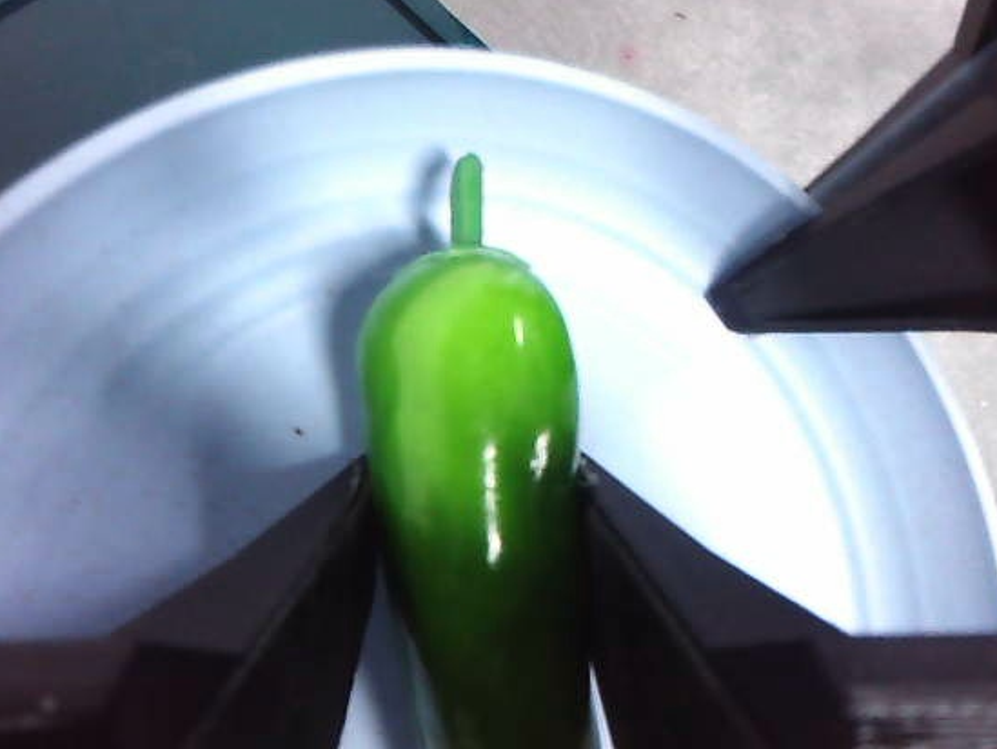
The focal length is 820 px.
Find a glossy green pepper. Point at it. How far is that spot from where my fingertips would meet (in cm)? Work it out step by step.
Where the fingertips would meet: at (472, 480), depth ≈ 13.3 cm
Glossy green pepper: at (465, 353), depth ≈ 10.9 cm
Ahead = object depth − fingertip depth = 10.9 − 13.3 = -2.4 cm
Right of the fingertips ≈ -0.1 cm
Down from the fingertips ≈ -2.2 cm
Straight-line distance = √(ahead² + right² + down²) = √((-2.4)² + (-0.1)² + (-2.2)²) = 3.3 cm
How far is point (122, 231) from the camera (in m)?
0.128
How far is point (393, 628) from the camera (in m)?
0.122
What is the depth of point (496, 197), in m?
0.155
